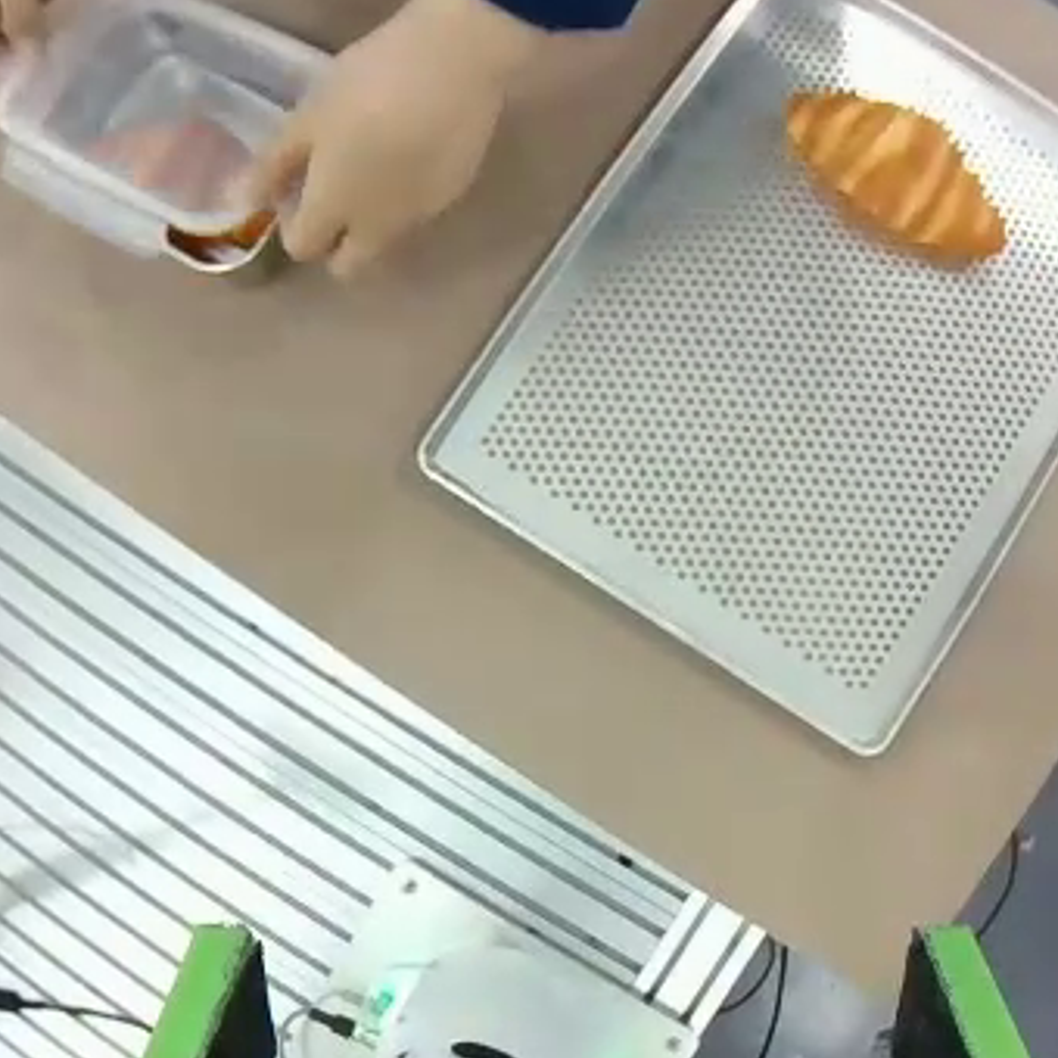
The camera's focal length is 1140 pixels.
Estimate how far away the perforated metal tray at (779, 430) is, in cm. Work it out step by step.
Real size ≈ 30.6 cm
Opposite edges: (593, 195), (1040, 484)
Size in pixels = √((1040 − 593)² + (484 − 195)²) = 532 px
Distance = focal length × real size ÷ size in pixels = 1140 × 30.6 ÷ 532 = 65.6 cm
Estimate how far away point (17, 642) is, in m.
0.770
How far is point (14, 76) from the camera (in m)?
0.557
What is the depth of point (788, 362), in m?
0.623
